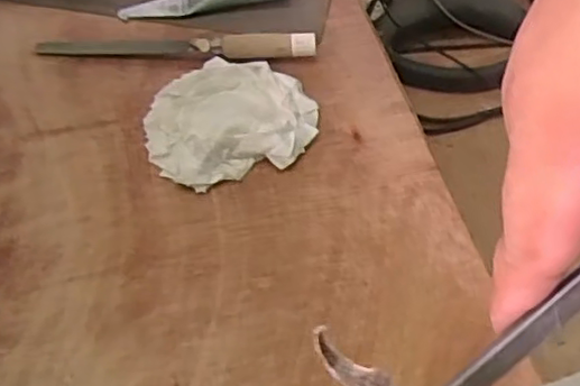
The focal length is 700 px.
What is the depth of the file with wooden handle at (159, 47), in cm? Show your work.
Endpoints: (35, 52), (317, 45)
True size ≈ 32.0 cm
Size in the image = √((317 - 35)² + (52 - 45)²) = 282 px
Distance = focal length × true size / size in the image = 700 × 32.0 / 282 = 79.4 cm
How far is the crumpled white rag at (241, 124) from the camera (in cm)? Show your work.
Endpoints: (143, 124), (318, 124)
True size ≈ 18.6 cm
Size in the image = 318 - 143 = 175 px
Distance = focal length × true size / size in the image = 700 × 18.6 / 175 = 74.4 cm
